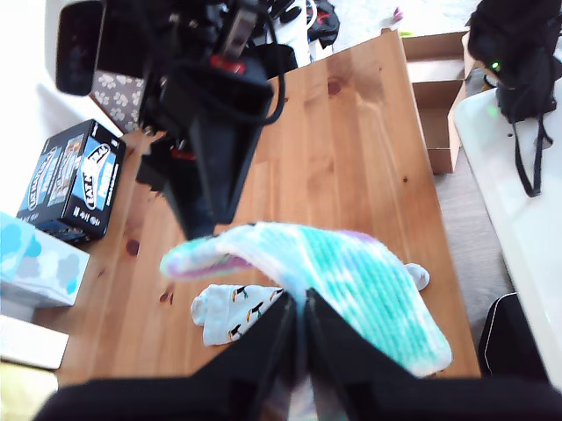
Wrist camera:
Question: Compare the depth of pixel [476, 357] and pixel [312, 364]; which is closer to the camera?
Answer: pixel [312, 364]

Question: Compare the depth of pixel [14, 382] and pixel [176, 46]; which is closer to the camera?
Answer: pixel [176, 46]

Question: Compare the depth of pixel [272, 243] and pixel [371, 74]; which is closer to the camera?
Answer: pixel [272, 243]

Question: How far off is pixel [459, 104] from whoever took this picture in cm? A rough figure will do.
Answer: 54 centimetres

